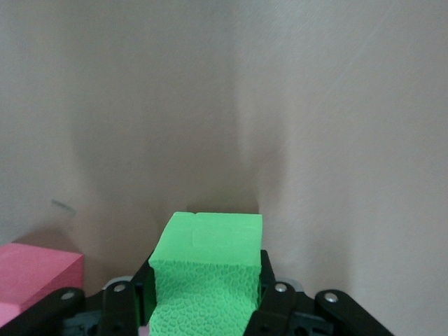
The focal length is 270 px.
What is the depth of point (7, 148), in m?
0.195
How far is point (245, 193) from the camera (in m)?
0.188
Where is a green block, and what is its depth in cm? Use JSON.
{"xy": [206, 262], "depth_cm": 13.2}
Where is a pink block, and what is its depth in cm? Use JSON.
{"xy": [33, 271], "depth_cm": 17.8}
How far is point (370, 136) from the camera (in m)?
0.176
